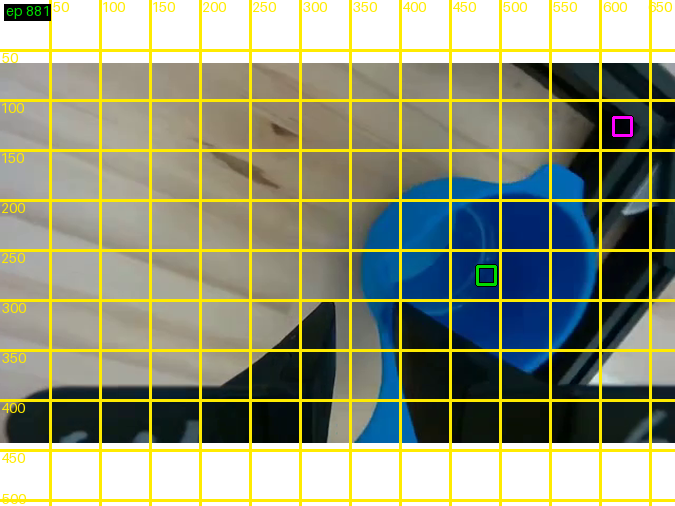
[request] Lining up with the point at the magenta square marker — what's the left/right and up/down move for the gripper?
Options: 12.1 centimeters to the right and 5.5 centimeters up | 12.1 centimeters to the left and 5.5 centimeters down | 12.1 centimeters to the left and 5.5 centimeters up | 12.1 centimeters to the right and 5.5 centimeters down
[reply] 12.1 centimeters to the right and 5.5 centimeters up
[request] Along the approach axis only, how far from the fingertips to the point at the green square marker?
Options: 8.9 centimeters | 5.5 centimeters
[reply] 5.5 centimeters
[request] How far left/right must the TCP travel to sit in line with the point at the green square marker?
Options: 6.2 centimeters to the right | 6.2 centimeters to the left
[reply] 6.2 centimeters to the right
